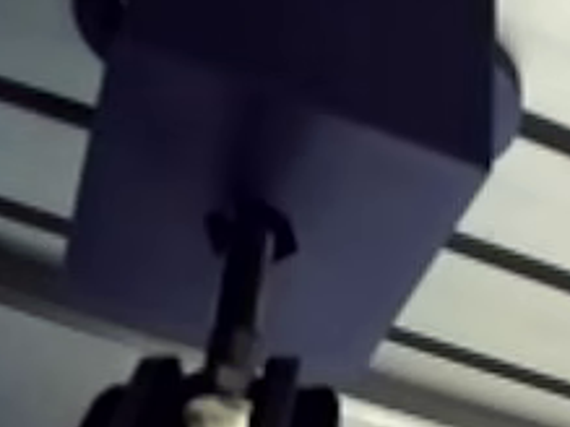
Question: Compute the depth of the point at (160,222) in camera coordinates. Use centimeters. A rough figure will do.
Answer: 21

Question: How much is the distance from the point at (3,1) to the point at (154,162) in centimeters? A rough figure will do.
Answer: 10

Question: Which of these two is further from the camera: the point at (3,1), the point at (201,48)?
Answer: point at (3,1)

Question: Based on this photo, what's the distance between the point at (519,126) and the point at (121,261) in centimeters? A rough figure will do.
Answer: 12

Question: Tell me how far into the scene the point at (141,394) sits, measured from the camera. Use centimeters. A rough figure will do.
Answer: 16

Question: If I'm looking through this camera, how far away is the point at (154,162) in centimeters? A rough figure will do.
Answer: 20

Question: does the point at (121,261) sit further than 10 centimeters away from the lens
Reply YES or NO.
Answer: YES

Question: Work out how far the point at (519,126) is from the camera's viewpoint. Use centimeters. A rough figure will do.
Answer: 27

